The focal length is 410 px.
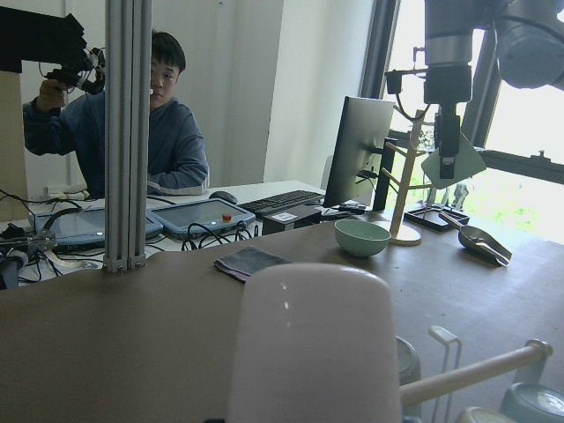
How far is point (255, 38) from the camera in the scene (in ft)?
7.972

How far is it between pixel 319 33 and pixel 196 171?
1504 mm

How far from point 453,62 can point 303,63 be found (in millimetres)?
2113

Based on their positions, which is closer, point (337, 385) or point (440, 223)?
point (337, 385)

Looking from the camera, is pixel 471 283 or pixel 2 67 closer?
pixel 471 283

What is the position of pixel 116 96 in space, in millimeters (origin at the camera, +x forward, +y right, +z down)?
(632, -256, -181)

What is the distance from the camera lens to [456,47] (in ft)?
1.840

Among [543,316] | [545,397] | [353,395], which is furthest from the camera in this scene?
[543,316]

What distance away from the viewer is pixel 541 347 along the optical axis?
0.350m

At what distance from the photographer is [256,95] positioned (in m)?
2.502

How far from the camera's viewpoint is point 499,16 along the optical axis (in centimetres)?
54.2

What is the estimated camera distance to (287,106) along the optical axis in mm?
2560

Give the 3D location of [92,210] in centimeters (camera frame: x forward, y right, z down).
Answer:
(119.8, -55.6, -1.1)

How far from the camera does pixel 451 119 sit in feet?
1.992

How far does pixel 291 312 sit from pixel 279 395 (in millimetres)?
25

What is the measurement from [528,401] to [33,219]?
114.8cm

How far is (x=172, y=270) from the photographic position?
0.762m

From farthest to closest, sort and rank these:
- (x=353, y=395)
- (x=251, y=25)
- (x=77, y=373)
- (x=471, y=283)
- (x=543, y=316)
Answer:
(x=251, y=25) → (x=471, y=283) → (x=543, y=316) → (x=77, y=373) → (x=353, y=395)

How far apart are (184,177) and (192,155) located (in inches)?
4.11

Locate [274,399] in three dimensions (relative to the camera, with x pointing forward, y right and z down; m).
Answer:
(0.124, -0.002, 0.056)

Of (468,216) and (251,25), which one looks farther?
(251,25)

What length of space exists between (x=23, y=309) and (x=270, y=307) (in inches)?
23.34

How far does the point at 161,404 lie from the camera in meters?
0.458
